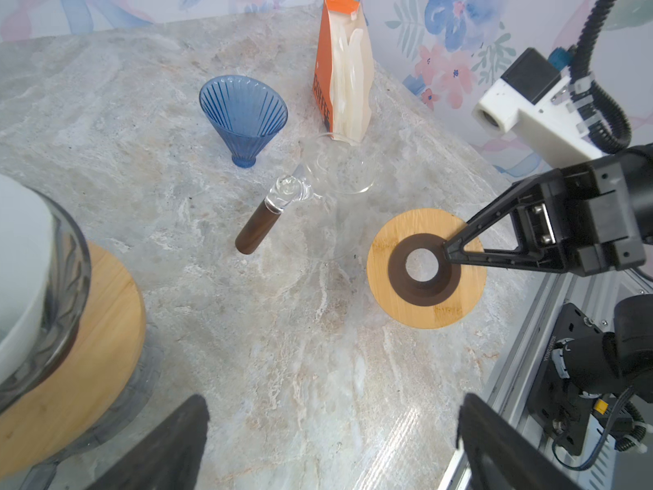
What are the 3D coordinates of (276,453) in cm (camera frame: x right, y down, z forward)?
(-4.4, 17.2, 24.1)

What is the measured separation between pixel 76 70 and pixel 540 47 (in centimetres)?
71.2

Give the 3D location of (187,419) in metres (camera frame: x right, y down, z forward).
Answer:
(-0.041, 0.048, 0.081)

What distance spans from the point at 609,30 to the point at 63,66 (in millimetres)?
772

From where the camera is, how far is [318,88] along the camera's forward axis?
1.525 feet

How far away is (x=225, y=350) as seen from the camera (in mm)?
269

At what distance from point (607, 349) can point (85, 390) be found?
0.486 metres

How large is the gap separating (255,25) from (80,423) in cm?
63.4

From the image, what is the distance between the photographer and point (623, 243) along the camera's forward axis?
15.9 centimetres

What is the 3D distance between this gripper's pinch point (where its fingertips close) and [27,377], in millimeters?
112

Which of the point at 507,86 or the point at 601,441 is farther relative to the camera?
the point at 601,441

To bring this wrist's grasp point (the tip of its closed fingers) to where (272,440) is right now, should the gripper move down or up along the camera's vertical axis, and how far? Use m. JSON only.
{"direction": "down", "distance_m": 0.111}

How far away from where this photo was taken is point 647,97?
40.6 centimetres

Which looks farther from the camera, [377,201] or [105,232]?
[377,201]

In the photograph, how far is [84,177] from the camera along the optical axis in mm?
312

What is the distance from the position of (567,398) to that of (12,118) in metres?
0.730

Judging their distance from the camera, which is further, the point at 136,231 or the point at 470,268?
the point at 136,231

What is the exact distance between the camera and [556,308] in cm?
41.4

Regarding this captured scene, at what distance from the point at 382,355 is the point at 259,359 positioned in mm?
134

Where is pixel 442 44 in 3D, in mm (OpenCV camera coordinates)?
(242, -388, 569)

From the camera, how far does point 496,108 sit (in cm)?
19.7

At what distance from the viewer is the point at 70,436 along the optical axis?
13.7 centimetres

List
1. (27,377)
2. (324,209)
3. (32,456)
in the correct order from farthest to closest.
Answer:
(324,209) > (32,456) > (27,377)

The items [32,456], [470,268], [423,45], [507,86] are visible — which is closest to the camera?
[32,456]

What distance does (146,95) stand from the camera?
1.280 feet

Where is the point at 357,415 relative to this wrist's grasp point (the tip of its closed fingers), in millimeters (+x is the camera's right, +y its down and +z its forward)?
(29, 107, 178)

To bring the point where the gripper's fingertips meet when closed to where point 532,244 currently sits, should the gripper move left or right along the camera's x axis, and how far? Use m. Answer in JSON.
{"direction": "right", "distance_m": 0.156}
